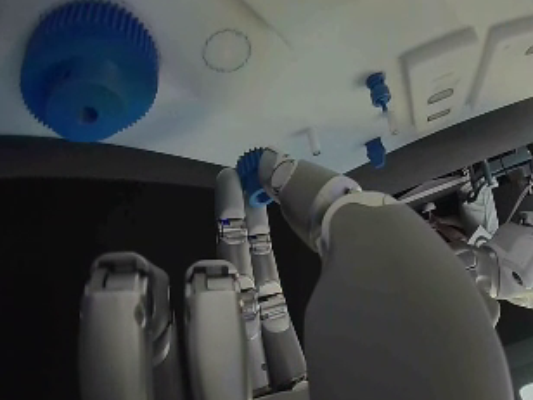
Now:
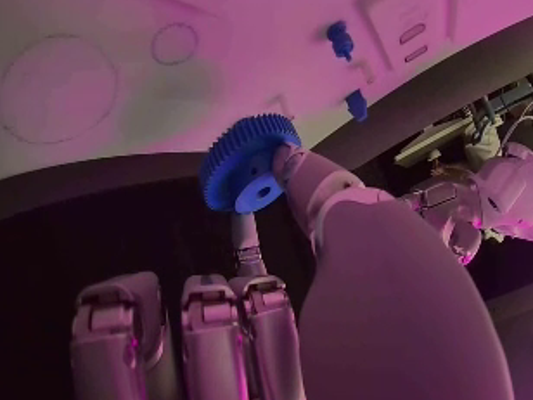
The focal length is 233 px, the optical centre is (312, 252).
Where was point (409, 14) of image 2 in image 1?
[443, 79]
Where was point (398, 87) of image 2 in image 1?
[414, 141]
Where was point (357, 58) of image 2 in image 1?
[389, 109]
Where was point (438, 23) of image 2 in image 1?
[464, 90]
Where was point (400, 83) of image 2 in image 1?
[416, 138]
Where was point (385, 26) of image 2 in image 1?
[419, 86]
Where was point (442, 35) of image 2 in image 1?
[464, 101]
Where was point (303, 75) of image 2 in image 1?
[335, 114]
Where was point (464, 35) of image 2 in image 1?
[483, 104]
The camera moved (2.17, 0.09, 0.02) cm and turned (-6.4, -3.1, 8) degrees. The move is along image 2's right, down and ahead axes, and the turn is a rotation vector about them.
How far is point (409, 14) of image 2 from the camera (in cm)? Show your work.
Same point in image 1: (443, 79)
Lens distortion: too large to triangulate
Estimated depth ≈ 12.5 cm
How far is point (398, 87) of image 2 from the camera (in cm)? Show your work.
Same point in image 1: (414, 141)
Lens distortion: too large to triangulate
Estimated depth ≈ 26.5 cm
